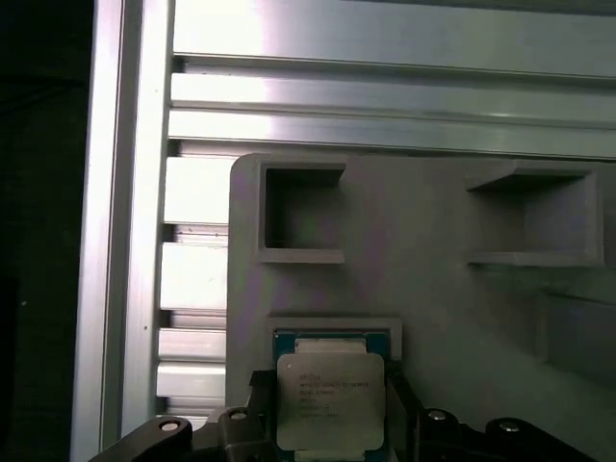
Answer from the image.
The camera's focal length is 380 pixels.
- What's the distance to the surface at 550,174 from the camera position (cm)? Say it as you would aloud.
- Fourteen centimetres
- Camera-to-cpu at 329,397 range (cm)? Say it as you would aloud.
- Fifteen centimetres
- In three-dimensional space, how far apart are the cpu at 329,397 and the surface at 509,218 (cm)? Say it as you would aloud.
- Eleven centimetres
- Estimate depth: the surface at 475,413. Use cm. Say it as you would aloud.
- Seventeen centimetres
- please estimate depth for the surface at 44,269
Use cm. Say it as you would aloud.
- Ninety-nine centimetres
